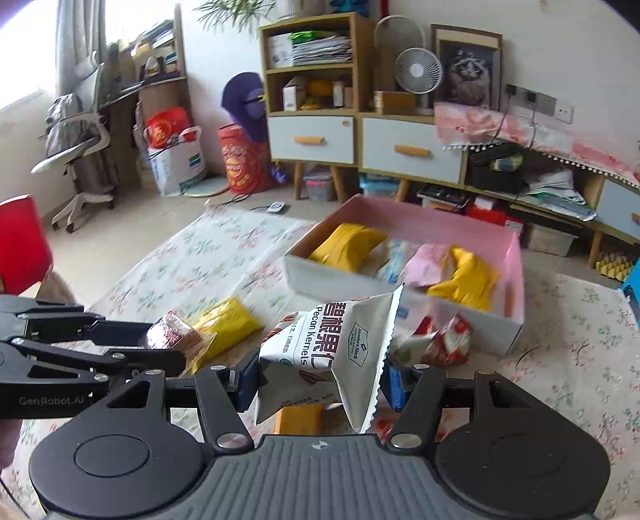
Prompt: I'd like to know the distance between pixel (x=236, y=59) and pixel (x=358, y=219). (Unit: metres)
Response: 1.387 metres

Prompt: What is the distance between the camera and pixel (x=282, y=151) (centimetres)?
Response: 113.4 centimetres

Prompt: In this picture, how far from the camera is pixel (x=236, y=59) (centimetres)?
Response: 118.2 centimetres

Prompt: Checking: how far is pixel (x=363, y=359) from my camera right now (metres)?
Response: 0.116 metres

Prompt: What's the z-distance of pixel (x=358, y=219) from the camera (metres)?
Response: 0.450 metres

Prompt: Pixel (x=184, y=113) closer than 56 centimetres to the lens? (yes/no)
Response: no

